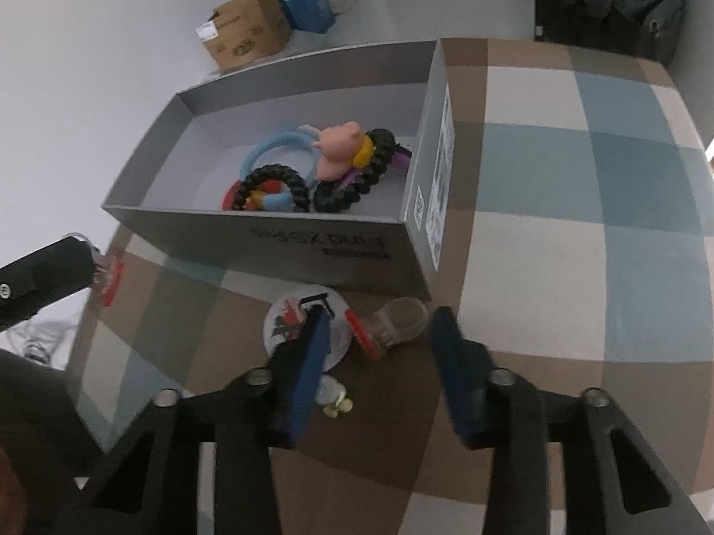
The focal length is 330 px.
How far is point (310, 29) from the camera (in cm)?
108.9
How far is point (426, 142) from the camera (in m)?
0.097
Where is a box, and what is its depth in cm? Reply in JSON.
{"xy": [249, 28], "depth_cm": 83.3}
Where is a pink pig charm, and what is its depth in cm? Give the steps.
Pixel: (339, 144)
Endpoints: (337, 126), (341, 176)
Apparent size = √((341 − 337)² + (176 − 126)²) = 50 px
Physical size ≈ 2.4 cm
Depth = focal length × physical size ÷ apparent size = 330 × 2.4 ÷ 50 = 15.8 cm
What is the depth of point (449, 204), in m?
0.152
